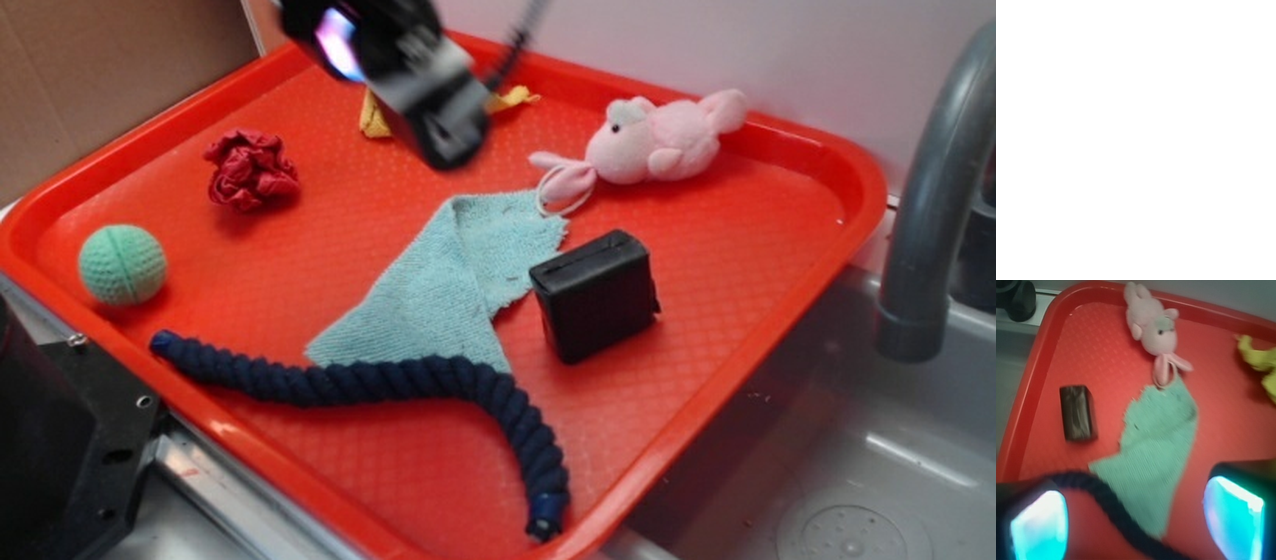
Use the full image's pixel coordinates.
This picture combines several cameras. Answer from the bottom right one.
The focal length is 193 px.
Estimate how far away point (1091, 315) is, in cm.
21.2
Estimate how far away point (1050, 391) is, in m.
0.19
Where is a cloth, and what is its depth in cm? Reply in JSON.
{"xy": [1156, 450], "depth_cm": 17.9}
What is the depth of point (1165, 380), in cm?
18.8
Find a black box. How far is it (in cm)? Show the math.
Position in the image: (1078, 412)
Endpoints: (1074, 385), (1081, 441)
Size in pixels = √((1081 − 1074)² + (441 − 385)²) = 56 px
True size ≈ 4.8 cm
Distance = focal length × true size / size in pixels = 193 × 4.8 / 56 = 16.5 cm
